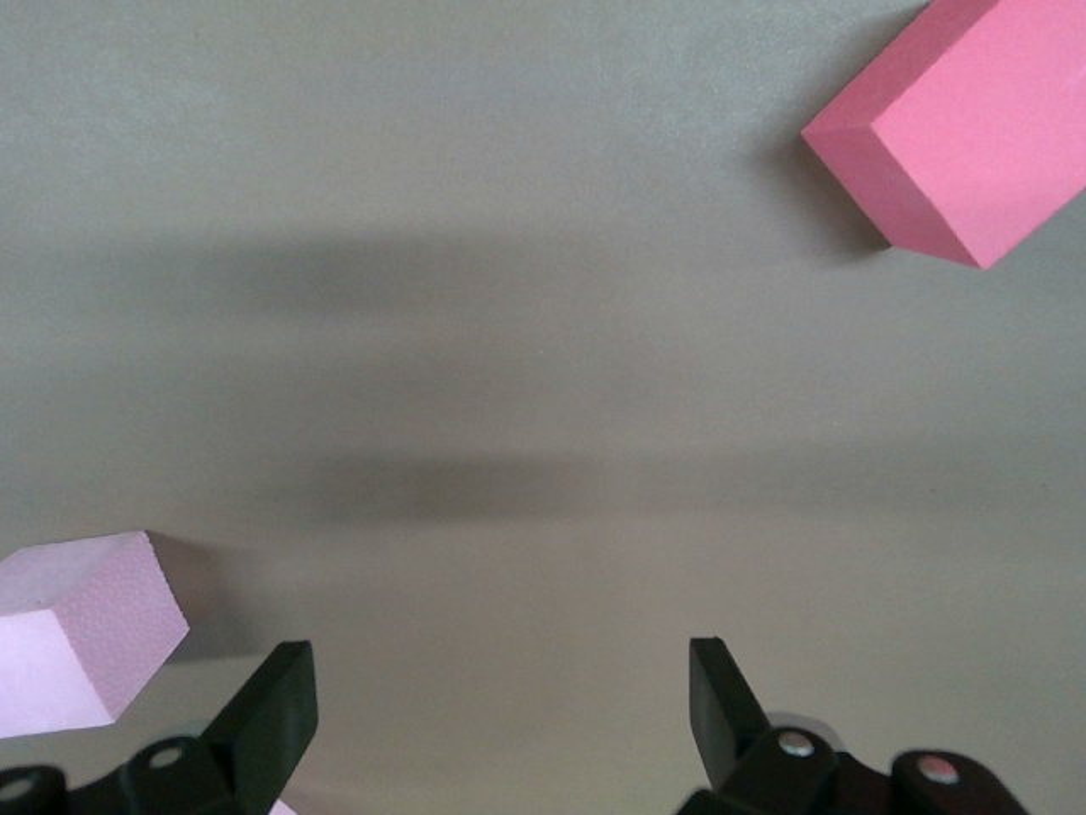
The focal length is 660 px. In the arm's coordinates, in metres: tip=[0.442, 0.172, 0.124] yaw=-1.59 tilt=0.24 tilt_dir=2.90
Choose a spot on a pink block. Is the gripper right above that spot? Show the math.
Pink block: pixel (92, 620)
Spot straight below the gripper: (534, 447)
Gap right in the picture ~ -0.181 m
Gap up in the picture ~ -0.059 m
Picture right, in the arm's axes = (cos(yaw), sin(yaw)) = (cos(-1.59), sin(-1.59)) = (-0.019, -1.000)
Picture up, in the arm's axes = (-sin(yaw), cos(yaw)) = (1.000, -0.019)
Move = gap right * picture right + gap up * picture up = -0.181 * (-0.019, -1.000) + (-0.059) * (1.000, -0.019) = (-0.056, 0.182) m
Goal = tip + move = (0.442, 0.172) + (-0.056, 0.182) = (0.386, 0.354) m
Distance to move = sqrt((-0.056)**2 + 0.182**2) = 0.190 m
Lined up (within 0.02 m)? 0.190 >= 0.02, so no
